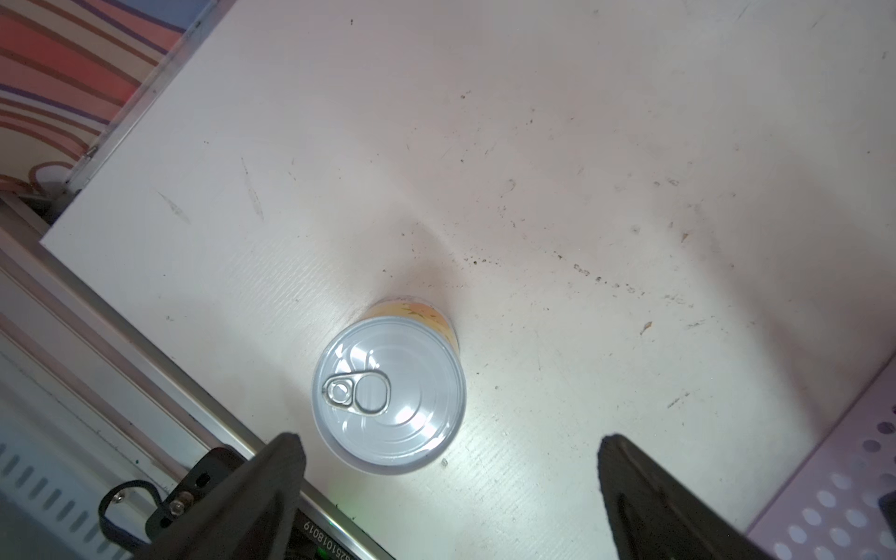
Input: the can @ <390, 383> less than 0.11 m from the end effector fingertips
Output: yep
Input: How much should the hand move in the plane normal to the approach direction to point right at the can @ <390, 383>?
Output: 0.028 m to the left, then 0.024 m down
